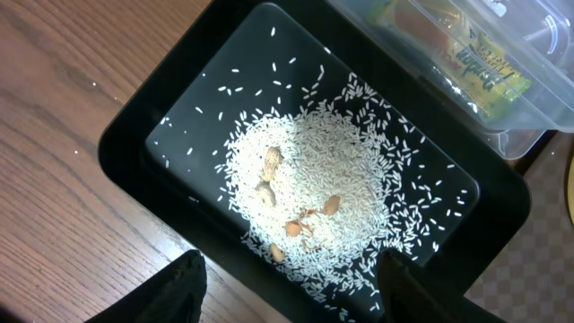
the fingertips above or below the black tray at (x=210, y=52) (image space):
Below.
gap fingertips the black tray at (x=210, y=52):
19 cm.
